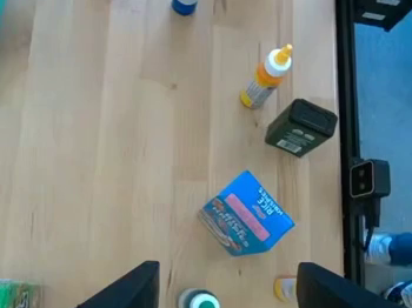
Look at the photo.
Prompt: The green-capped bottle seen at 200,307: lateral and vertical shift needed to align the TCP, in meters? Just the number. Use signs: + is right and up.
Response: -0.002, -0.156

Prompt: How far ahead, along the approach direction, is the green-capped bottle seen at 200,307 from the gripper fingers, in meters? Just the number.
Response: 0.216

